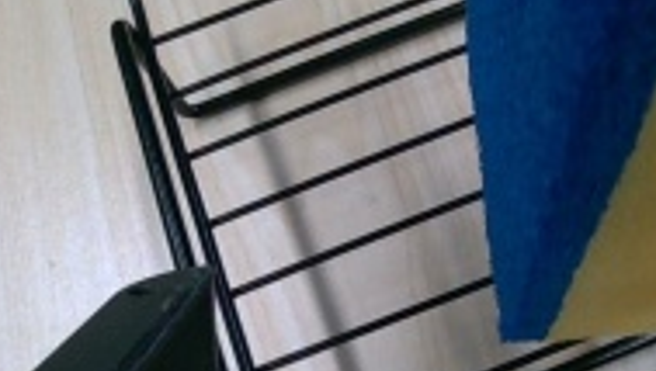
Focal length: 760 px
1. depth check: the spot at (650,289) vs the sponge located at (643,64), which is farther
The spot at (650,289).
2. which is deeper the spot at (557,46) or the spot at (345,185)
The spot at (345,185).
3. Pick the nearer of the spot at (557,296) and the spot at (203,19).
The spot at (557,296).
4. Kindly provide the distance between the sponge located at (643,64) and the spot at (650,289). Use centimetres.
5.9cm.
